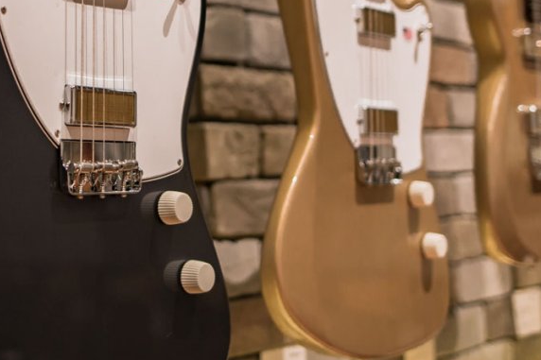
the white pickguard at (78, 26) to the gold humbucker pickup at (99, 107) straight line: 6 centimeters
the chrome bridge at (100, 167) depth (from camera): 102 centimeters
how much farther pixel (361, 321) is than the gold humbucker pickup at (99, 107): 21 centimeters
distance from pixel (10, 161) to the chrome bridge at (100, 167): 8 centimeters
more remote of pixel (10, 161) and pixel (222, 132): pixel (222, 132)
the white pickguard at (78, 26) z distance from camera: 103 centimeters
